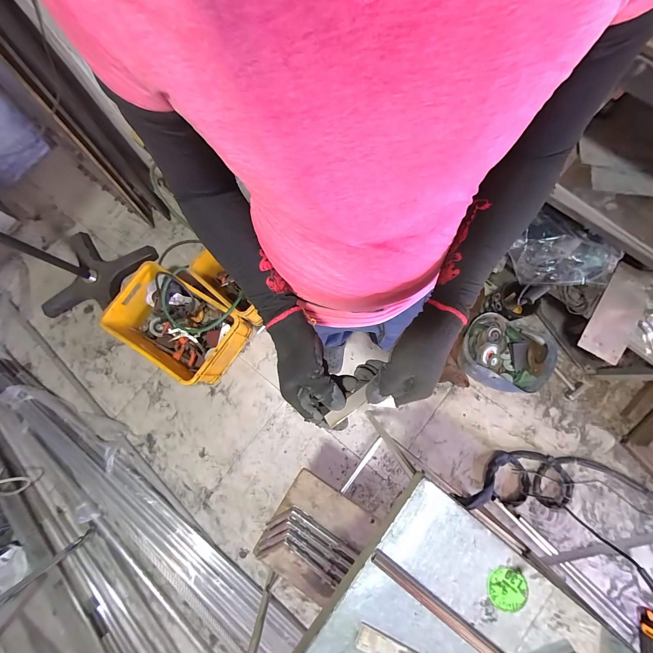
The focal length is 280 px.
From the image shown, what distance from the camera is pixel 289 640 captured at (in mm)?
1175

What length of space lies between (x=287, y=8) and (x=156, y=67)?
100 millimetres

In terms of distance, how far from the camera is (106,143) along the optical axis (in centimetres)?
119.3

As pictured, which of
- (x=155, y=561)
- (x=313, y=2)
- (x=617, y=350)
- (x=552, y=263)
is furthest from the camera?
(x=155, y=561)

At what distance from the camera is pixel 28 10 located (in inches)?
30.73

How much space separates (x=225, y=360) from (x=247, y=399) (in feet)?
0.773

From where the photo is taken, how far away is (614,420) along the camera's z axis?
137.5 cm

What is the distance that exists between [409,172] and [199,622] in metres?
1.873

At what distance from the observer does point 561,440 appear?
1.347 m

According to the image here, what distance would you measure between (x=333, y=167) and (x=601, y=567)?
2.058m

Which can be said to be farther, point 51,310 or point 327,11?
point 51,310

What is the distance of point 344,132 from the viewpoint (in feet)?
0.667

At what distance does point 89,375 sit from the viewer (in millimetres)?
1500

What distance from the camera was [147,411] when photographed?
4.696 ft

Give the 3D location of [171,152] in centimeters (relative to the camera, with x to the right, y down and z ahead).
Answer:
(-18.1, -20.3, 32.9)

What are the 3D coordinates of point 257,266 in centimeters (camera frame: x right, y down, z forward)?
(-10.0, -8.7, 40.9)

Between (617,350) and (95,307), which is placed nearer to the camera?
(617,350)

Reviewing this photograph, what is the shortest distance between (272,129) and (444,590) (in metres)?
0.695

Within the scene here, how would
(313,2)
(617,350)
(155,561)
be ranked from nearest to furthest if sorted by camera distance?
(313,2) → (617,350) → (155,561)

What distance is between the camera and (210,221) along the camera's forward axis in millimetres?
399

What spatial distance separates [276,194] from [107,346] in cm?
170.8

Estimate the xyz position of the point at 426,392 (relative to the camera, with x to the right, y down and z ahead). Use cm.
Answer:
(13.0, 8.6, 36.9)
